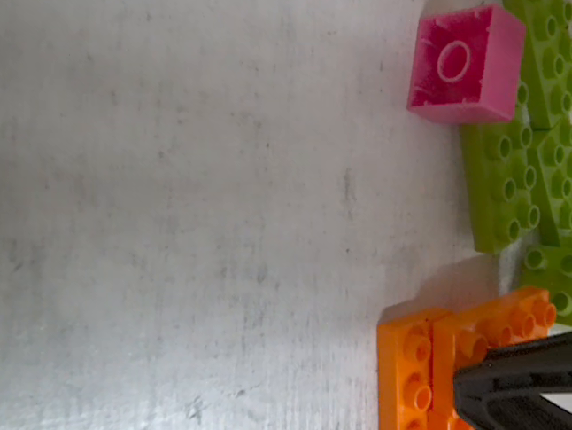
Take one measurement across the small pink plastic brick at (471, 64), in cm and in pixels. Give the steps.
Actual size ~ 3.6 cm
Edges: (415, 57), (519, 70)
Size in pixels = sqrt((519 - 415)**2 + (70 - 57)**2) = 105 px
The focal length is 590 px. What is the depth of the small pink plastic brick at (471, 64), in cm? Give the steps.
Distance = focal length * actual size / size in pixels = 590 * 3.6 / 105 = 20.2 cm
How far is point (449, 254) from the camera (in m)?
0.232
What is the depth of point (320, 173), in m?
0.183
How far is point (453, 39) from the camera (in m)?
0.199
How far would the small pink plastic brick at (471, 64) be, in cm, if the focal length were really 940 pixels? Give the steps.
Distance = focal length * actual size / size in pixels = 940 * 3.6 / 105 = 32.2 cm
